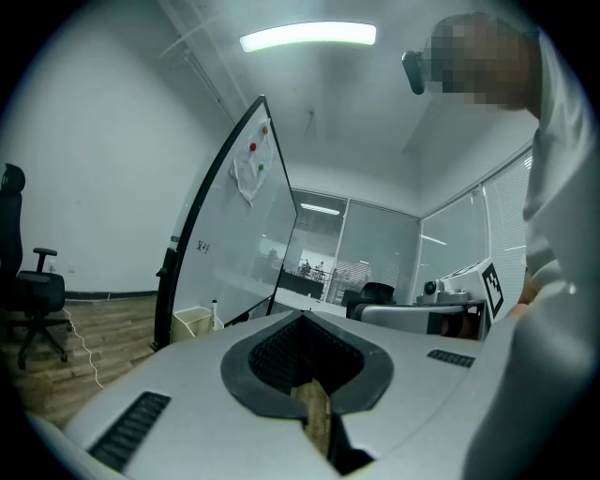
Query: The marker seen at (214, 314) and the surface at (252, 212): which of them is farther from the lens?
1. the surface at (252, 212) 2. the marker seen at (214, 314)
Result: 1
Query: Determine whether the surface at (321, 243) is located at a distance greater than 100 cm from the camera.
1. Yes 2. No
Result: 1
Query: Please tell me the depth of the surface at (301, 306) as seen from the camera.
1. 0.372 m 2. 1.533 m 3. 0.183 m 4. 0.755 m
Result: 2
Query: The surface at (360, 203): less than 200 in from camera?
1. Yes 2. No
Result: 1
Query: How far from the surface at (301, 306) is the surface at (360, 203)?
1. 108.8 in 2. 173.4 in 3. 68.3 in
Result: 3
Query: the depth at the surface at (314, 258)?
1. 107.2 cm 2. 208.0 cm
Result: 2
